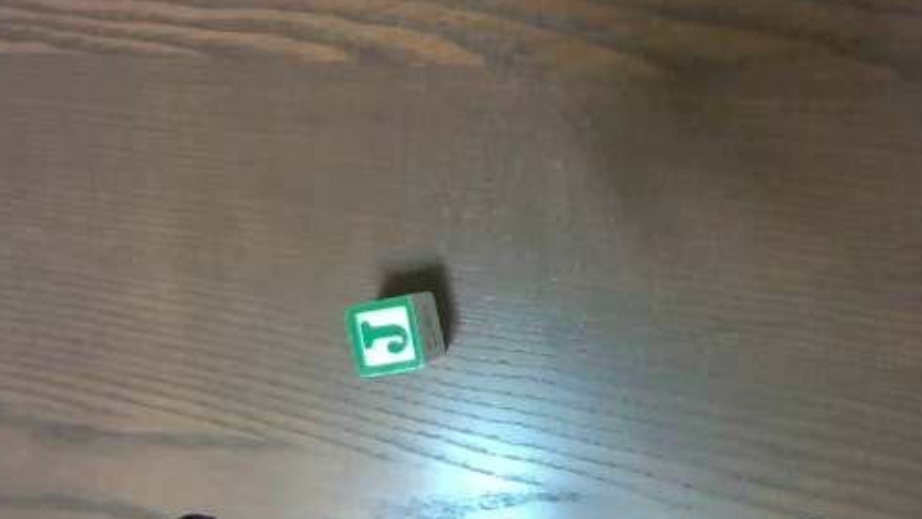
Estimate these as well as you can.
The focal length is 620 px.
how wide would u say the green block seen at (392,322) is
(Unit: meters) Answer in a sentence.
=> The width across the green block seen at (392,322) works out to 0.037 meters.
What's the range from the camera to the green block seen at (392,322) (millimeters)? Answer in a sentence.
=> The depth of the green block seen at (392,322) is 245 millimeters.
